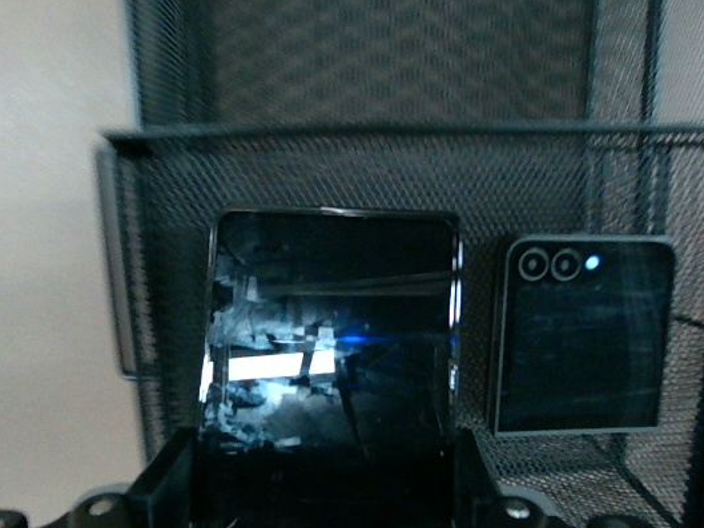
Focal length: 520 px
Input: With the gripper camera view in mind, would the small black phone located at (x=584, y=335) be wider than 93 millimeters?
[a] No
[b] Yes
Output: [a] No
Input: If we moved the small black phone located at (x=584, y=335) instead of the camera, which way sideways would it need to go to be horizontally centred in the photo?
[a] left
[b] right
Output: [a] left
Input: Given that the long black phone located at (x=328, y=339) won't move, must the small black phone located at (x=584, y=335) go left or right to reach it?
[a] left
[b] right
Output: [a] left
